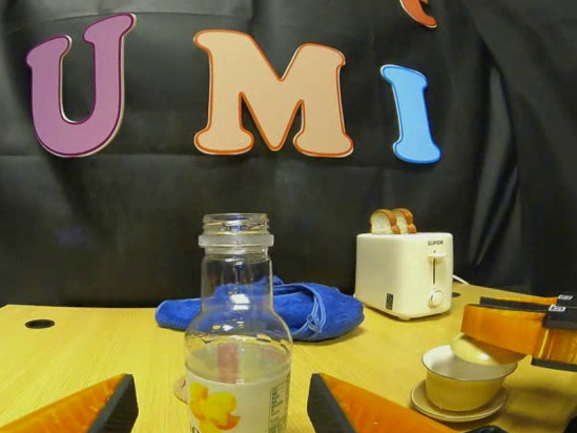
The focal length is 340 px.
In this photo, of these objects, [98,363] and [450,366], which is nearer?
[450,366]

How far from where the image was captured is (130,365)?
0.333 meters

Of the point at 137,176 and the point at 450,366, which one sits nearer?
the point at 450,366

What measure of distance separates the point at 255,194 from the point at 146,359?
16.28 inches

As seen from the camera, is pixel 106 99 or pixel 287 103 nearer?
pixel 106 99

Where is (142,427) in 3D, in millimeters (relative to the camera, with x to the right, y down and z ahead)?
(-112, 199, 206)

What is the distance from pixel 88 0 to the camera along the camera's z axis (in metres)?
0.525

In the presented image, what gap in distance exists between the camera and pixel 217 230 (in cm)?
17.0

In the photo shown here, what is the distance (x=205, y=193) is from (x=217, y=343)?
517 mm

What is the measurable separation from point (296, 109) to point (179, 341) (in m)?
0.557

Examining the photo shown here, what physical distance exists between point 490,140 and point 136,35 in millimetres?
981

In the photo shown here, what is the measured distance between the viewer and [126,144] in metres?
0.582

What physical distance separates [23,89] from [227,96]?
445 millimetres

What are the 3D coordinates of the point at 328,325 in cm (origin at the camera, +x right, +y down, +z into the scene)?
(5.9, 16.6, 43.5)

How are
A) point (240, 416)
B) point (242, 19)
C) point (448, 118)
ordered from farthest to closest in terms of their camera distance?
point (448, 118), point (242, 19), point (240, 416)

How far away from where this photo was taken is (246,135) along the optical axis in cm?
64.8

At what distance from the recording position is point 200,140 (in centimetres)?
62.3

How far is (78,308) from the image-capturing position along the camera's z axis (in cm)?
55.6

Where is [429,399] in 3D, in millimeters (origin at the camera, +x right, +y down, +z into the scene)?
(129, 171, 229)

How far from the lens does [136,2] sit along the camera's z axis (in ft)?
1.849

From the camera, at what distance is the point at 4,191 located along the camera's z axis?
0.497 meters

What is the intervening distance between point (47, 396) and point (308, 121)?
700mm

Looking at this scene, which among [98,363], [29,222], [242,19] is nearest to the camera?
[98,363]
